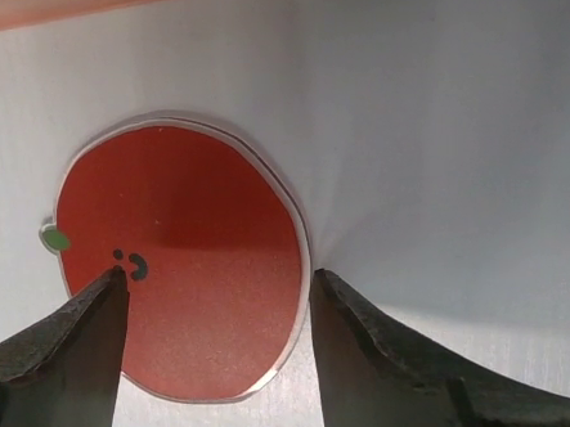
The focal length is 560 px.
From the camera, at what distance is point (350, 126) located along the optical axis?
0.14 meters

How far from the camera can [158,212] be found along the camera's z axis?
6.14 inches

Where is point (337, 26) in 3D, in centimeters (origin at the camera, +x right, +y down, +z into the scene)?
(1.2, -4.4, 13.3)

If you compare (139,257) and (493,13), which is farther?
(139,257)

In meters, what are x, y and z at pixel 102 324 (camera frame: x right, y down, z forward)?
(-0.038, 0.023, 0.113)

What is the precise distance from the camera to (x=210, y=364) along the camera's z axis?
16.7 cm

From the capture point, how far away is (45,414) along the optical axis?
0.250 feet

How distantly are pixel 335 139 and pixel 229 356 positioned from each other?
0.07m

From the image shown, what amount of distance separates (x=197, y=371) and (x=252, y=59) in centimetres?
9.4

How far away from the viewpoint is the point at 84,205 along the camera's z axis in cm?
16.2

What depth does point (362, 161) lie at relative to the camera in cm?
14.1

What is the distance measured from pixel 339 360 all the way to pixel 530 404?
0.169 ft

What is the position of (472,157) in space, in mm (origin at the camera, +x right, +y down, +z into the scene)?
(43, -13, 135)

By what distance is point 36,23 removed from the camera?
149 mm

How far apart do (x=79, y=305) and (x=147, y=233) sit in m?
0.05

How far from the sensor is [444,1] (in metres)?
0.13

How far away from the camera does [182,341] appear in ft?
0.55

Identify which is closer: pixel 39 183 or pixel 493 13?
pixel 493 13

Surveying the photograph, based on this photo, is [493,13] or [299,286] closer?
[493,13]

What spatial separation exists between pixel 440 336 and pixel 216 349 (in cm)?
6.3

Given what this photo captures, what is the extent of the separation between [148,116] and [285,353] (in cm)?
7.7
